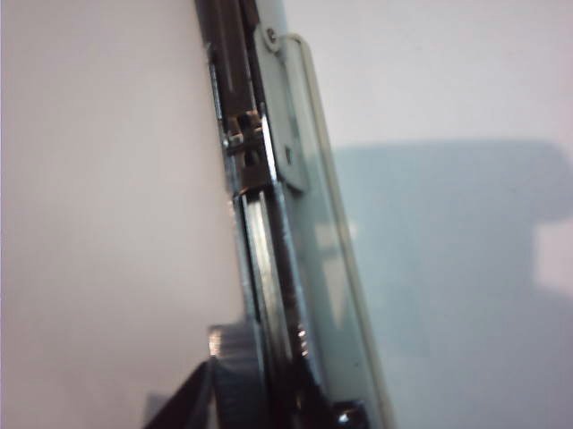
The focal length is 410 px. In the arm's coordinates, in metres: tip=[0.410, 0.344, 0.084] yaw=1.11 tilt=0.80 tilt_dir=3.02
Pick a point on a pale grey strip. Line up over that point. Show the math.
Pale grey strip: pixel (258, 263)
Where the gripper would land: (253, 371)
Error right in the image ≈ -0.003 m
Error up in the image ≈ 0.026 m
Image right, in the arm's axes = (cos(yaw), sin(yaw)) = (cos(1.11), sin(1.11)) = (0.445, 0.896)
Image up, in the arm's axes = (-sin(yaw), cos(yaw)) = (-0.896, 0.445)
Move = error right * image right + error up * image up = -0.003 * (0.445, 0.896) + 0.026 * (-0.896, 0.445) = (-0.025, 0.009) m
Target = tip + move = (0.410, 0.344) + (-0.025, 0.009) = (0.385, 0.353) m
Distance to move = sqrt((-0.025)^2 + 0.009^2) = 0.027 m
Lined up before moving (within 0.02 m)? 0.027 >= 0.02, so no
